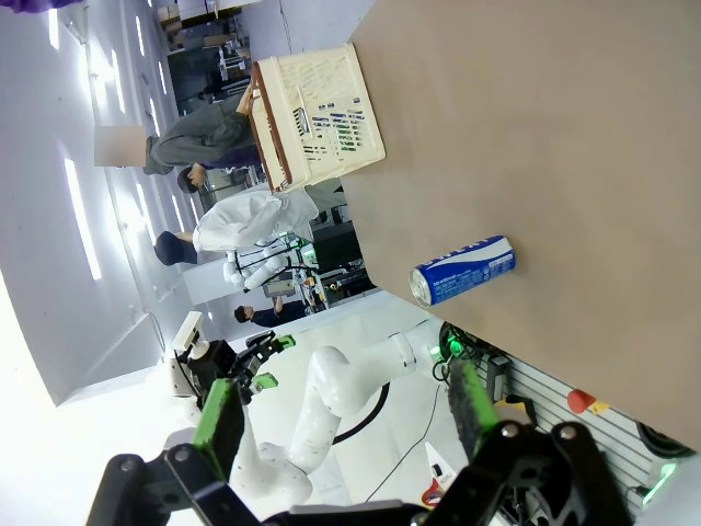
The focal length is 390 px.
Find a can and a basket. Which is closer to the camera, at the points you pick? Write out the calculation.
Can: at (462, 271), depth ≈ 46.0 cm
Basket: at (319, 115), depth ≈ 71.3 cm
Depths: 46.0 < 71.3
Closer to the camera: can
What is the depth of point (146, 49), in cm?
527.9
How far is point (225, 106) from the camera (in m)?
1.771
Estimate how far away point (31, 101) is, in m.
2.211
